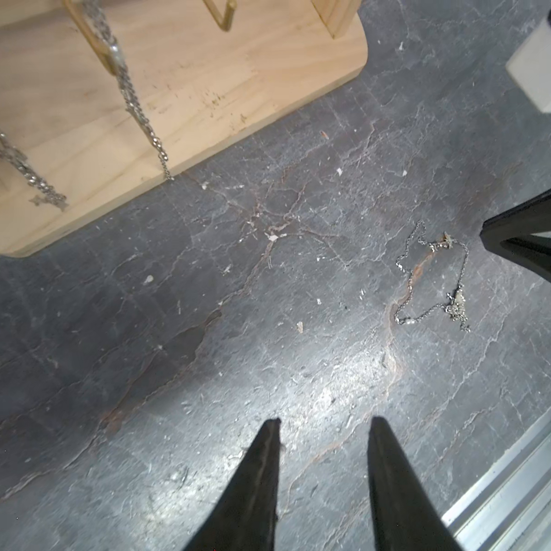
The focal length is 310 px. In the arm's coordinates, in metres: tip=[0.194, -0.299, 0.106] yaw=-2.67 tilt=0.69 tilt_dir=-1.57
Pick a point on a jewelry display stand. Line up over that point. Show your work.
Jewelry display stand: pixel (216, 81)
Going straight down, the gripper lands at: (267, 379)
Offset right in the picture ≈ -0.035 m
Offset up in the picture ≈ 0.159 m
Picture right, in the arm's axes = (cos(yaw), sin(yaw)) = (cos(-2.67), sin(-2.67)) = (-0.891, -0.454)
Picture up, in the arm's axes = (-sin(yaw), cos(yaw)) = (0.454, -0.891)
Move = offset right × picture right + offset up × picture up = -0.035 × (-0.891, -0.454) + 0.159 × (0.454, -0.891) = (0.103, -0.126) m
New position = tip + move = (0.194, -0.299) + (0.103, -0.126) = (0.297, -0.425) m
Length of the move = √(0.103² + (-0.126)²) = 0.163 m
Already lined up (within 0.02 m)? 0.163 ≥ 0.02, so no
